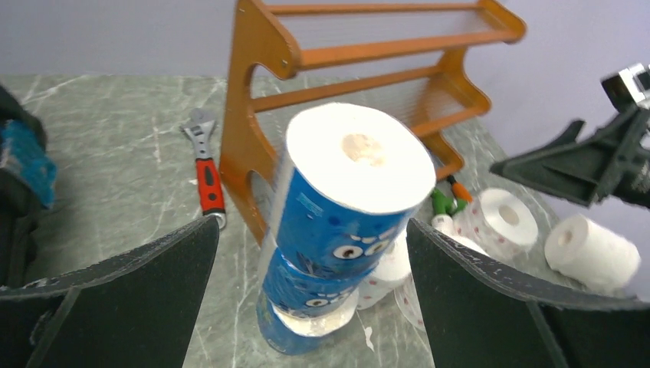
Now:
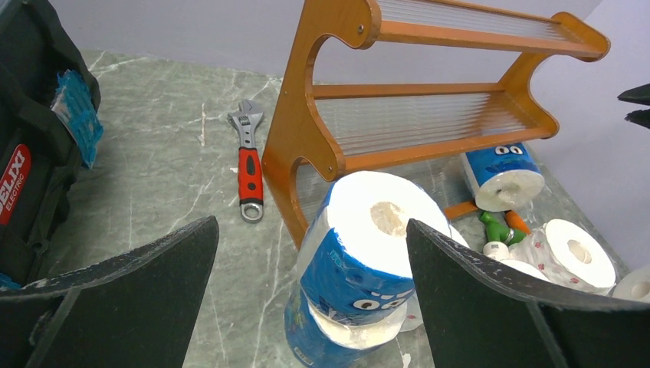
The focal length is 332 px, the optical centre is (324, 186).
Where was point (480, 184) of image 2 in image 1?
hidden
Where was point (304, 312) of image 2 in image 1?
[270, 311]
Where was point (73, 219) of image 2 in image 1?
[43, 255]
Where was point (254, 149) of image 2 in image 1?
[209, 159]
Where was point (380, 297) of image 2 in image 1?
[326, 296]
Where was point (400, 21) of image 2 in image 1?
[321, 47]
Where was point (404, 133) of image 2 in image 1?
hidden
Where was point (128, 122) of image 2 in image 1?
[80, 148]
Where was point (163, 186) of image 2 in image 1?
[126, 209]
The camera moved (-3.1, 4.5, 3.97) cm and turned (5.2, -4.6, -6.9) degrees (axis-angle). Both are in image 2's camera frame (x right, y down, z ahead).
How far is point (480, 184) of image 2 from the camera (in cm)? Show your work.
In image 1: hidden, so can't triangulate
Depth ~ 56.9 cm
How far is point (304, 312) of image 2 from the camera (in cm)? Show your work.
In image 1: (270, 311)
Lens distortion: small
Corrected for the turn = (270, 311) rotated by (-5.2, 4.6, 6.9) degrees = (279, 339)
Disparity in y = 339 - 312 = 27 px
Pixels from centre = 339 - 186 = 153 px
Depth = (focal length * move down - pixels from centre * move ahead) / disparity = (332 * 4.5 - 153 * 3.97) / 27 = (1494 - 607.41) / 27 = 886.59 / 27 = 32.8 cm
